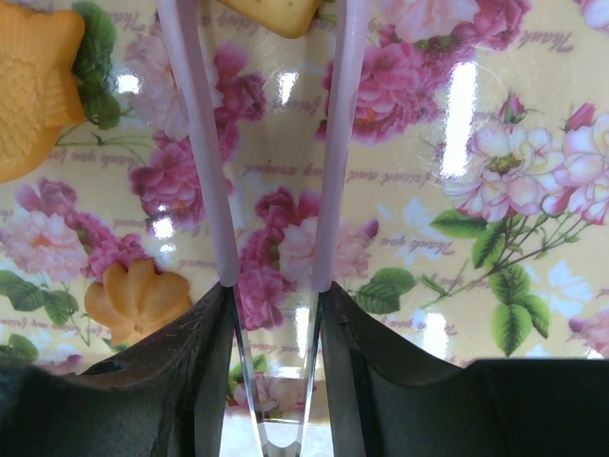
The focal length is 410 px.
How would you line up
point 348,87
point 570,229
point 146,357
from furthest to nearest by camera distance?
point 570,229 → point 348,87 → point 146,357

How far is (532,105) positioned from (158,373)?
12.7 centimetres

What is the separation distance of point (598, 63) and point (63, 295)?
20.4 cm

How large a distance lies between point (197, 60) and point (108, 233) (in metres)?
0.073

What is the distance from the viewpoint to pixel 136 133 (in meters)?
0.135

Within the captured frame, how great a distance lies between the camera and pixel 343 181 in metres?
0.134

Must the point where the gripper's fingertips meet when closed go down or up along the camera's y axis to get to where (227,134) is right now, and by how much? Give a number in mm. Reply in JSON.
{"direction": "up", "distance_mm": 52}

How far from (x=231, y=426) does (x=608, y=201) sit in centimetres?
17.4

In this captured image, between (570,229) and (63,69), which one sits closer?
(63,69)

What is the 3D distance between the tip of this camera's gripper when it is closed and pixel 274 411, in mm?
71

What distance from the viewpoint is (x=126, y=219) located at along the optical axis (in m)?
0.148

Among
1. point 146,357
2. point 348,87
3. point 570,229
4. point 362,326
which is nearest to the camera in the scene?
point 146,357

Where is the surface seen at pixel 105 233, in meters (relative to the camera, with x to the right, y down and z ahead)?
(-0.075, 0.002, 0.151)

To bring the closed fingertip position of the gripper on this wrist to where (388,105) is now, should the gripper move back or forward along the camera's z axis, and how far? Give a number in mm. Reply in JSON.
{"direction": "back", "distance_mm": 20}

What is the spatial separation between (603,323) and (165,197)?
170 millimetres

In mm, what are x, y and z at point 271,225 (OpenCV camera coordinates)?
(-12, -1, 146)

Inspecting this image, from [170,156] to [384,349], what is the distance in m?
0.095

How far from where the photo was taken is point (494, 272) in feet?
0.493

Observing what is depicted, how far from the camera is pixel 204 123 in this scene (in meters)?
0.125

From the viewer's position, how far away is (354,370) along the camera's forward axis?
7.6 centimetres

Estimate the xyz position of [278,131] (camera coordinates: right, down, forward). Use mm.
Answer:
(-9, -31, 132)

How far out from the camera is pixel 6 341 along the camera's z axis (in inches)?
6.94

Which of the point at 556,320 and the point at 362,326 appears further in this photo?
the point at 556,320

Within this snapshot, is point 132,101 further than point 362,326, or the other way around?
point 132,101

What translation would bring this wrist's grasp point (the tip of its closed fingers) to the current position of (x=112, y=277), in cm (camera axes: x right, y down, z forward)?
(-6.4, -0.3, 0.4)

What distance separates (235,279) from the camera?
0.151m

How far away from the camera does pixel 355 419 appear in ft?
0.245
